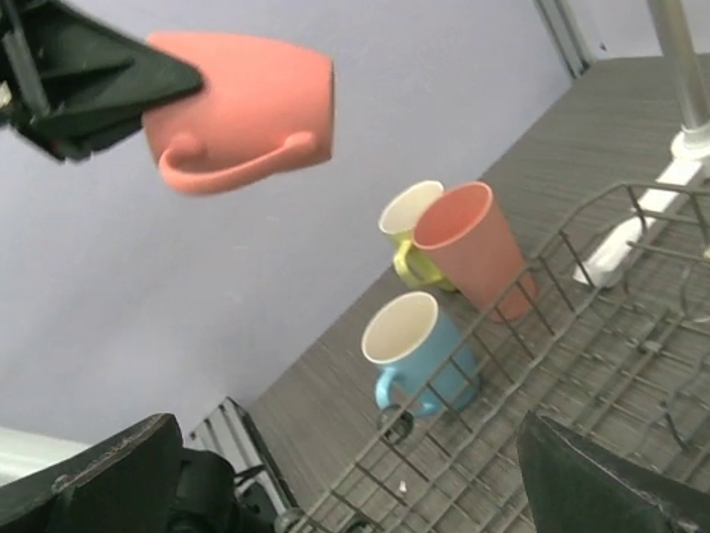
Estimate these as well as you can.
<question>Measured from the camera, is the salmon-pink mug near (258, 122) farther or closer than the glossy blue mug near (427, 333)?
(A) closer (B) farther</question>
<answer>(A)</answer>
<question>Is the salmon-pink mug near (258, 122) within 2 inches of the line the gripper points along?
(A) No (B) Yes</question>
<answer>(A)</answer>
<question>On which side of the gripper's jaws does the glossy blue mug near (427, 333) appear in the photo, left or right?
(A) left (B) right</question>
<answer>(B)</answer>
